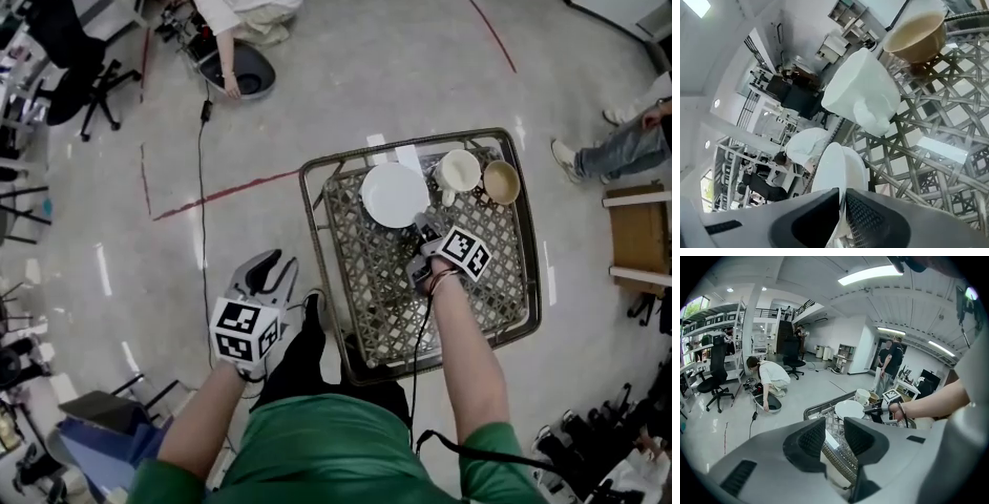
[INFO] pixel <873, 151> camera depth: 0.17 m
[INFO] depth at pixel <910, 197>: 0.09 m
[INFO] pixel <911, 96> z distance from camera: 0.15 m
